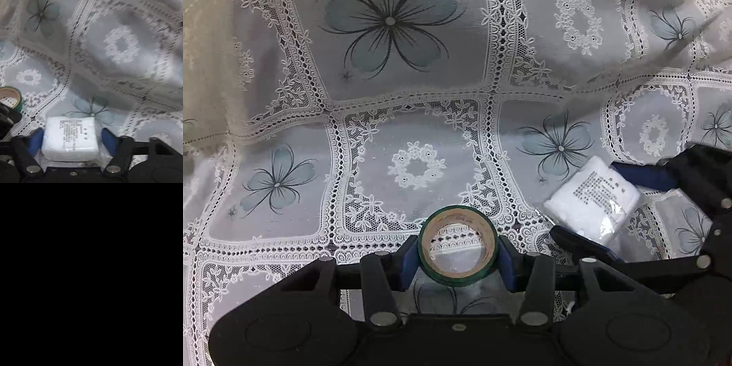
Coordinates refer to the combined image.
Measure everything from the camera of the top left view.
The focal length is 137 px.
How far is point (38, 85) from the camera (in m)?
0.195
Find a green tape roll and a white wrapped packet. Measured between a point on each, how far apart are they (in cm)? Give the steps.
Green tape roll: at (8, 97), depth ≈ 14.8 cm
White wrapped packet: at (71, 138), depth ≈ 11.9 cm
Difference across the image ≈ 8.3 cm
Depth difference = 14.8 − 11.9 = 2.9 cm
Distance = √(difference across the image² + depth difference²) = √(8.3² + 2.9²) = 8.8 cm
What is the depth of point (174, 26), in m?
0.108
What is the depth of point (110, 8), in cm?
12.6
